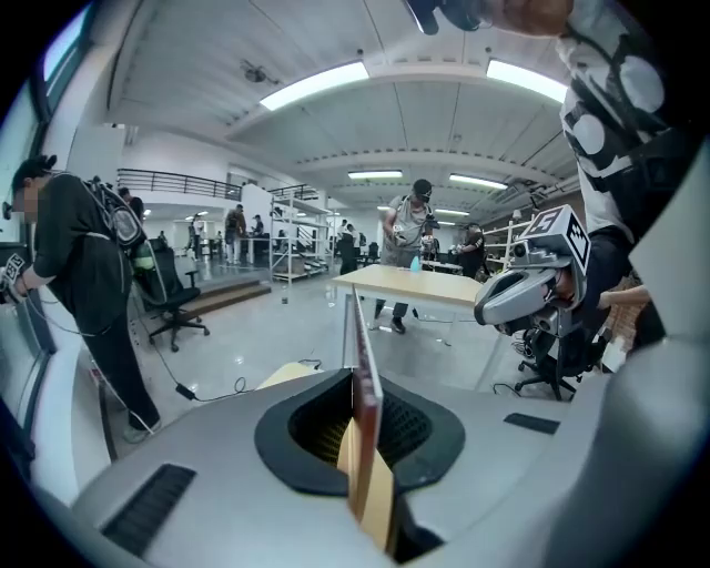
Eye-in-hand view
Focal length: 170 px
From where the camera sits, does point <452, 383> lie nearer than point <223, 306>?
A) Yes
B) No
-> A)
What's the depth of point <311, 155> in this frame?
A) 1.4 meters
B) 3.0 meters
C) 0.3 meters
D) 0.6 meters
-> B)
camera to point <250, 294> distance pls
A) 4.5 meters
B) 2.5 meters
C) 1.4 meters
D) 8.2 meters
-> B)
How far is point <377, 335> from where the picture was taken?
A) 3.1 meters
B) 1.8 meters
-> B)
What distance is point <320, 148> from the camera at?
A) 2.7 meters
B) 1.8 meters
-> A)
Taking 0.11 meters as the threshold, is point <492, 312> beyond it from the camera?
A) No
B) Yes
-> B)
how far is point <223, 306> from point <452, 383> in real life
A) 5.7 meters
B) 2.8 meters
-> B)
